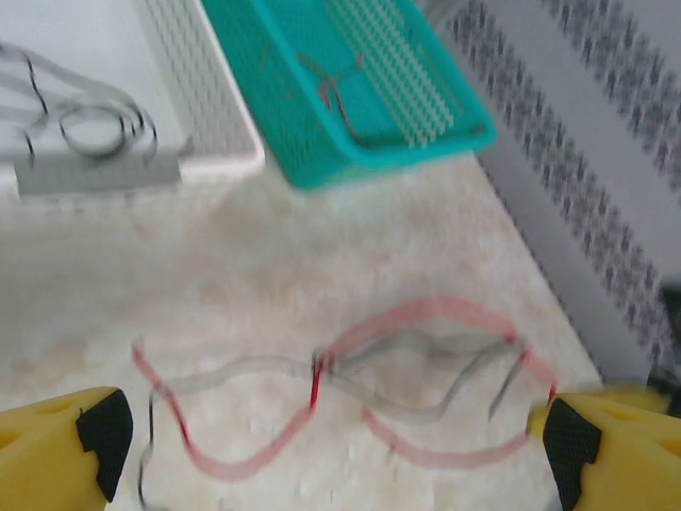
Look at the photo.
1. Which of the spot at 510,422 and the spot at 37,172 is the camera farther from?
the spot at 510,422
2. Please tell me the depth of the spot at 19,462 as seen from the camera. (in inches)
2.5 in
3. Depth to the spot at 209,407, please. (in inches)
10.9 in
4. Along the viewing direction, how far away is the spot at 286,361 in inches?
12.7 in
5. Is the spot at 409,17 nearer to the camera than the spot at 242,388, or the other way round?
the spot at 242,388
